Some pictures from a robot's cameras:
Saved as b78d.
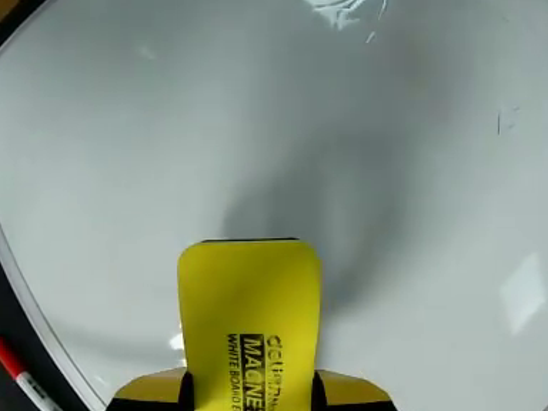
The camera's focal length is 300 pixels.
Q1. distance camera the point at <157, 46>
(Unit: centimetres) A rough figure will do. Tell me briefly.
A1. It's 16 cm away.

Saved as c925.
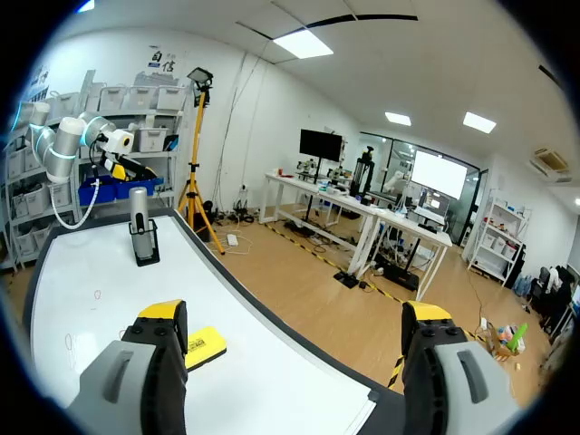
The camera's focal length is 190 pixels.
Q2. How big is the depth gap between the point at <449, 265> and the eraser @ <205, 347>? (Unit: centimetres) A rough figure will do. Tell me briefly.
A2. The point at <449, 265> is farther by 228 cm.

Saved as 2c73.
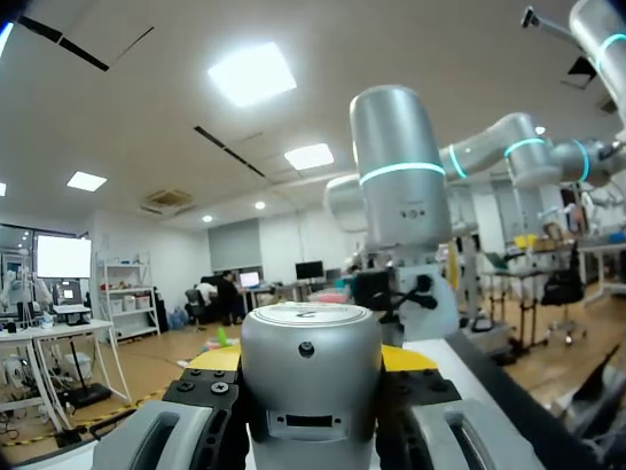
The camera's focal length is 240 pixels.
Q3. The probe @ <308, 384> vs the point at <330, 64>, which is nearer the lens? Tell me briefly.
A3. The probe @ <308, 384> is nearer.

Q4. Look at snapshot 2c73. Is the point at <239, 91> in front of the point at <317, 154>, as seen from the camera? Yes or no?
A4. yes

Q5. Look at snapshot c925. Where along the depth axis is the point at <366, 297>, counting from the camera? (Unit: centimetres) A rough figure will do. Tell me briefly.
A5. 162 cm or so.

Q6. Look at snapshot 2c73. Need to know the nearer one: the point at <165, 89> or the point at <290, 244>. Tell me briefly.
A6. The point at <165, 89> is nearer the lens.

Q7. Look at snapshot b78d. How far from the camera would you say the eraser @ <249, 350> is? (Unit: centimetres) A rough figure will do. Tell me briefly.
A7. Roughly 9 cm.

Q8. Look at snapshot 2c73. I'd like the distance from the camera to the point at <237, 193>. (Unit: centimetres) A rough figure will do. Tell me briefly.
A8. That's 435 cm.

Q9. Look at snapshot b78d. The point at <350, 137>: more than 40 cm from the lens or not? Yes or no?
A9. no

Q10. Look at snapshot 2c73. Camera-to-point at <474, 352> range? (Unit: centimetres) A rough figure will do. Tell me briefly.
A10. Around 43 cm.

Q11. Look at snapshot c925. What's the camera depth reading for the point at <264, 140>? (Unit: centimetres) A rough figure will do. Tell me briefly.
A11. It's 292 cm away.

